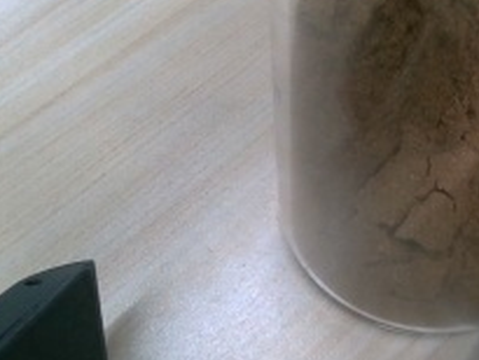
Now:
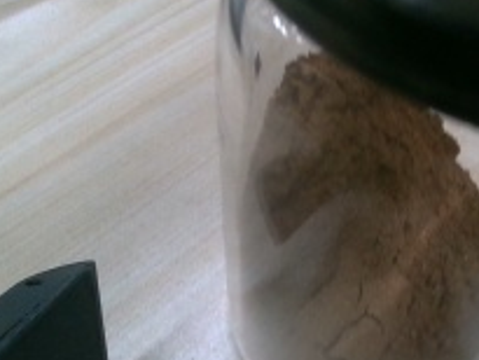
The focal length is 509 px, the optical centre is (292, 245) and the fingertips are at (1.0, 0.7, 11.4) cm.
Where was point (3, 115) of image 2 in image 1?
[34, 32]
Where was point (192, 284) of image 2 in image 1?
[239, 189]
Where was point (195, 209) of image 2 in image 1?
[238, 115]
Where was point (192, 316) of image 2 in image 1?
[241, 221]
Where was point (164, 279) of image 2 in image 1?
[209, 185]
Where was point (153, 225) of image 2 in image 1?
[194, 133]
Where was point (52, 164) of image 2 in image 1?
[87, 78]
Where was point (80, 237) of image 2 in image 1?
[120, 148]
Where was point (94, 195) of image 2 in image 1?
[132, 106]
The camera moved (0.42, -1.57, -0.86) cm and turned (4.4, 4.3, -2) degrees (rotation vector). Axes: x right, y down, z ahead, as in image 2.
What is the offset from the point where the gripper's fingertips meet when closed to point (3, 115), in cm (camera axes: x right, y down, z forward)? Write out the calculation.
Match in image 1: (34, 32)
Lens distortion: small
Without the rotation = (34, 32) rotated by (-4.4, -4.3, 2) degrees = (0, 59)
Disparity in y = 59 - 115 = -56 px
Pixels from centre = 59 - 245 = -186 px
Depth = (focal length * move down - pixels from centre * move ahead) / disparity = (509 * (-1.57) - (-186) * (-0.86)) / (-56) = (-799.13 - 159.96) / (-56) = -959.09 / (-56) = 17.1 cm
Right of the camera = (x - centre x) * depth / focal length = (3 - 292) * 17.1 / 509 = -9.7 cm
Down from the camera = (y - centre y) * depth / focal length = (115 - 245) * 17.1 / 509 = -4.4 cm
Offset = (right, down, depth) - fingertips = (-9.7, -4.4, 17.1) - (1.0, 0.7, 11.4) = (-10.7, -5.1, 5.7) cm
Would the fingertips close on that exact spot? no
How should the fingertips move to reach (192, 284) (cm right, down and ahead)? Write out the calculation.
Match in image 1: (239, 189)
Lens distortion: small
Without the rotation = (239, 189) rotated by (-4.4, -4.3, 2) degrees = (202, 225)
Disparity in y = 225 - 284 = -59 px
Pixels from centre = 225 - 245 = -20 px
Depth = (focal length * move down - pixels from centre * move ahead) / disparity = (509 * (-1.57) - (-20) * (-0.86)) / (-59) = (-799.13 - 17.2) / (-59) = -816.33 / (-59) = 13.8 cm
Right of the camera = (x - centre x) * depth / focal length = (192 - 292) * 13.8 / 509 = -2.7 cm
Down from the camera = (y - centre y) * depth / focal length = (284 - 245) * 13.8 / 509 = 1.1 cm
Offset = (right, down, depth) - fingertips = (-2.7, 1.1, 13.8) - (1.0, 0.7, 11.4) = (-3.7, 0.4, 2.4) cm
Would the fingertips close on that exact spot? no
